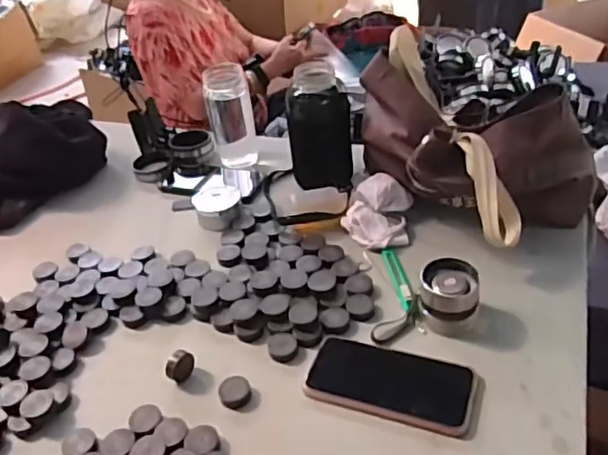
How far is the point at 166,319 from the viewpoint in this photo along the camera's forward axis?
71.6 cm

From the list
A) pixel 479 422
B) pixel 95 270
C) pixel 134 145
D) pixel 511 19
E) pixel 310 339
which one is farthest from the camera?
pixel 511 19

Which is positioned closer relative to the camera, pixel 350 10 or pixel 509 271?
pixel 509 271

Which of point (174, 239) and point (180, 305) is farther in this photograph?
point (174, 239)

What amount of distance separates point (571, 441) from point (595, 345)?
627 millimetres

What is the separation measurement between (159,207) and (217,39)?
0.832m

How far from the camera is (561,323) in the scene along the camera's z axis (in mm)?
657

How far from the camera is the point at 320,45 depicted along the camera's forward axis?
1534 mm

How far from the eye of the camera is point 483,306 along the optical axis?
26.36 inches

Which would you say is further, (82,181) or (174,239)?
(82,181)

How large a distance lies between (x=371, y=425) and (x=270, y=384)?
0.113 metres

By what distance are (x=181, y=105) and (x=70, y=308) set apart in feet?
2.923

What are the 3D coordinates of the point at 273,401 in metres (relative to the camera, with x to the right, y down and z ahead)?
(-0.031, 0.179, 0.611)

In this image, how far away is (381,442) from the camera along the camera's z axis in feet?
1.854

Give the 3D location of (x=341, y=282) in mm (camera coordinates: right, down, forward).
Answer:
(45, 67, 732)

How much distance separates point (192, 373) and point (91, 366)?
0.121 meters

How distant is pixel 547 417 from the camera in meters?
0.573

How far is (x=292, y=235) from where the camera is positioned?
808 mm

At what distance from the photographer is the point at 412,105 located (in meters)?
0.723

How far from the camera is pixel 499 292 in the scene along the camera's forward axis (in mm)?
698

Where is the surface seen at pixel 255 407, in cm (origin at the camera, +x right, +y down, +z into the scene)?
(-4.9, 18.4, 60.9)

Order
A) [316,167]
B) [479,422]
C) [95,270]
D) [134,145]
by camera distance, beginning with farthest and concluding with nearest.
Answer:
[134,145], [316,167], [95,270], [479,422]
